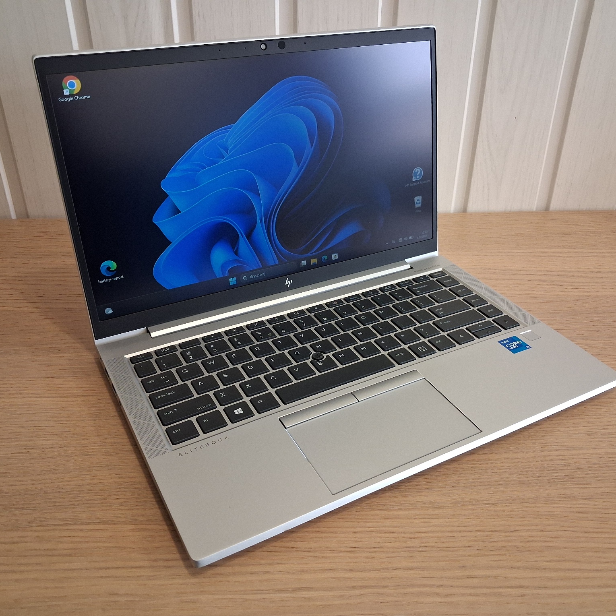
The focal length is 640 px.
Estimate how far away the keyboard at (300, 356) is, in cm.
49.4
